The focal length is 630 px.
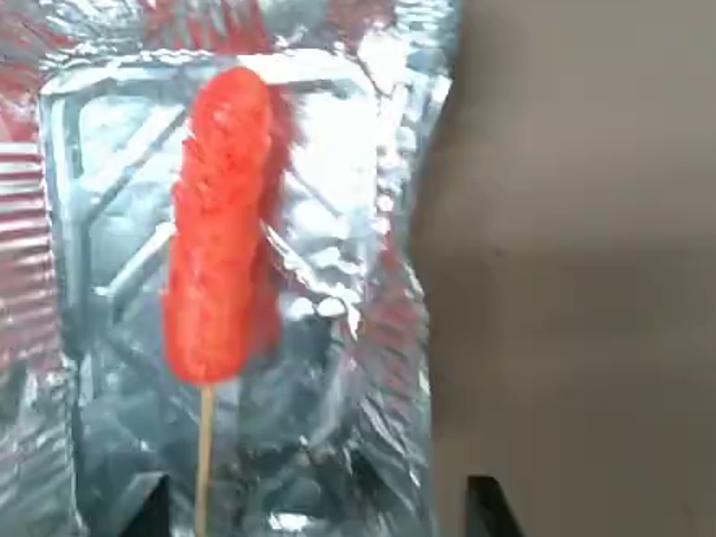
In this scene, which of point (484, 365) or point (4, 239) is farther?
point (484, 365)

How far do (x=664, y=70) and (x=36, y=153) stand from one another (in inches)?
8.03

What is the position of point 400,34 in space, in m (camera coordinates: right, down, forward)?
(0.011, -0.061, 0.167)

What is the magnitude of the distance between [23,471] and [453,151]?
17.5 centimetres

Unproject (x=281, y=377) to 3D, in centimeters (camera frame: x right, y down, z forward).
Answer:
(-2.6, 3.7, 21.3)

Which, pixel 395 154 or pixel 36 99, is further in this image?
pixel 36 99

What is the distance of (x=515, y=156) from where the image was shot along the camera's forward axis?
8.19 inches

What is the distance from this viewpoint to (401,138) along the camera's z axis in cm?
16.7

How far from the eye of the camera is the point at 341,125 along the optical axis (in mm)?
195

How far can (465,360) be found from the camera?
0.716ft

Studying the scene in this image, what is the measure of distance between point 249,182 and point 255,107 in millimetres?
22

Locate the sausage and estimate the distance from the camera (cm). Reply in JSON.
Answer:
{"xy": [218, 224], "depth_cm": 19.0}

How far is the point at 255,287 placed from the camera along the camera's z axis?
0.666 ft

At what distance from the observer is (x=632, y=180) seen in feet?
0.683

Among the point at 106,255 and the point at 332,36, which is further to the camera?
the point at 106,255

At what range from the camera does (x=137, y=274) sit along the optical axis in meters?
0.212

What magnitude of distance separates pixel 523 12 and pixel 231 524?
198 millimetres

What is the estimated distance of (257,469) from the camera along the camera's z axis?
0.218 metres
